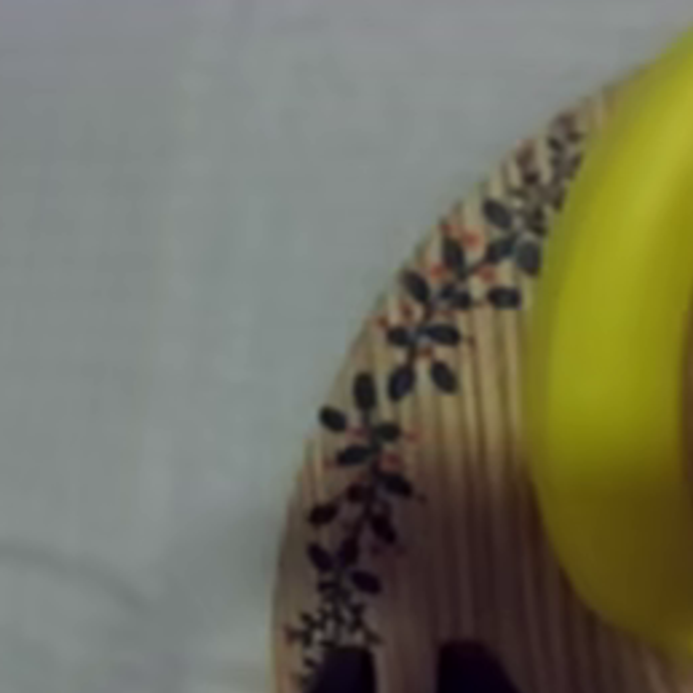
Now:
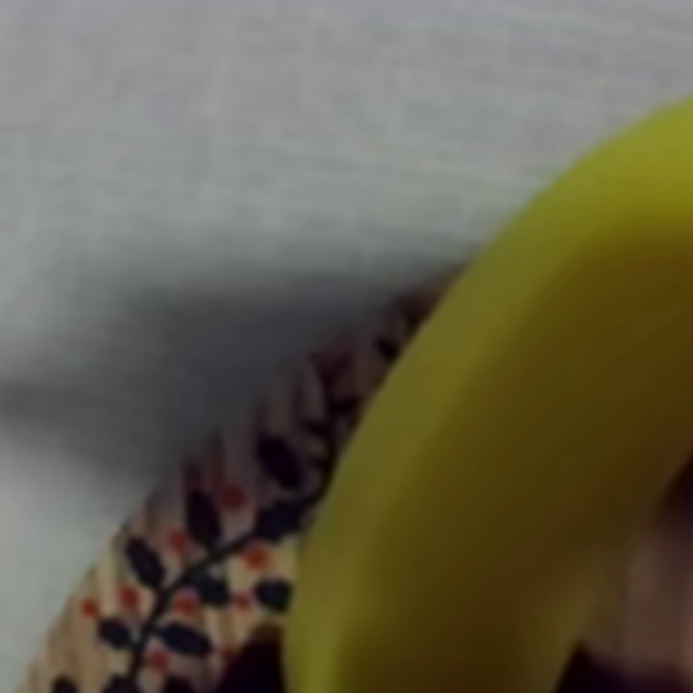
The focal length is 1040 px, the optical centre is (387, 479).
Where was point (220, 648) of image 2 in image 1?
[468, 338]
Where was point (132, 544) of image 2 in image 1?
[408, 276]
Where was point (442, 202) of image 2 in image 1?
[576, 79]
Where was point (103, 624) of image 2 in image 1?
[390, 332]
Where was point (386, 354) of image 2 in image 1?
[554, 148]
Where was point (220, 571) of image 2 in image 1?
[465, 286]
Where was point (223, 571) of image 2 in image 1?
[467, 286]
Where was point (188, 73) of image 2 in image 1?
[416, 24]
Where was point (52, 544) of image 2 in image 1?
[343, 314]
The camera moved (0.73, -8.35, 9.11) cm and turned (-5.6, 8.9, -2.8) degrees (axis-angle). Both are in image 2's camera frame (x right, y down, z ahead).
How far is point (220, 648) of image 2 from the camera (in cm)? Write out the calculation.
In image 1: (468, 338)
Lens distortion: small
With the camera's turn undone = (468, 338) rotated by (5.6, -8.9, 2.8) degrees = (316, 233)
Shift in y = 233 - 648 = -415 px
Pixels from centre = 233 - 479 = -246 px
Depth = (focal length * move down - pixels from centre * move ahead) / shift = (1040 * (-8.35) - (-246) * 9.11) / (-415) = (-8684 - (-2241.06)) / (-415) = -6442.94 / (-415) = 15.5 cm
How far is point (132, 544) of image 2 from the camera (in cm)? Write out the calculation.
In image 1: (408, 276)
Lens distortion: small
With the camera's turn undone = (408, 276) rotated by (5.6, -8.9, 2.8) degrees = (257, 163)
Shift in y = 163 - 544 = -381 px
Pixels from centre = 163 - 479 = -316 px
Depth = (focal length * move down - pixels from centre * move ahead) / shift = (1040 * (-8.35) - (-316) * 9.11) / (-381) = (-8684 - (-2878.76)) / (-381) = -5805.24 / (-381) = 15.2 cm
